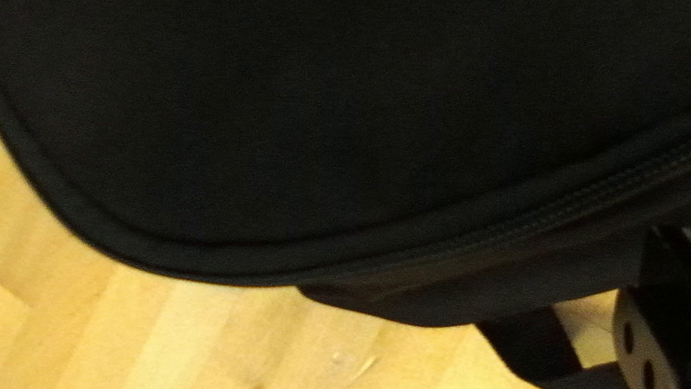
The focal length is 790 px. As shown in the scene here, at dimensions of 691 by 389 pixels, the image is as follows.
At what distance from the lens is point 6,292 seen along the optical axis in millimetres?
350

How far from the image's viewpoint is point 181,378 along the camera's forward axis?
31.4 cm

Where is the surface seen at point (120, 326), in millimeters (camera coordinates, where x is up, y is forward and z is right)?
(-54, 327, -91)

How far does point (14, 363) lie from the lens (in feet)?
1.127

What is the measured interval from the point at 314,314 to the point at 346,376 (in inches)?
1.02

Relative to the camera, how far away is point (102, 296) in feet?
1.087

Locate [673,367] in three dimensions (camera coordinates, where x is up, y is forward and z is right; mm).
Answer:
(-27, 118, 51)

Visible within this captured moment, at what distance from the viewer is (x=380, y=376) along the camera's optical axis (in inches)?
11.21

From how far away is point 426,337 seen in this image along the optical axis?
280mm

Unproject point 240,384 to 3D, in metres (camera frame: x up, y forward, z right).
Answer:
(-0.073, 0.304, -0.040)

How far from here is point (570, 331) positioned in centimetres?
26.2

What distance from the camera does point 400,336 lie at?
11.18 inches

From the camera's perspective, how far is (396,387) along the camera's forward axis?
0.282 m

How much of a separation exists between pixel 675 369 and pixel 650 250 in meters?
0.038

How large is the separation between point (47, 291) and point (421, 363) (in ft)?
0.549
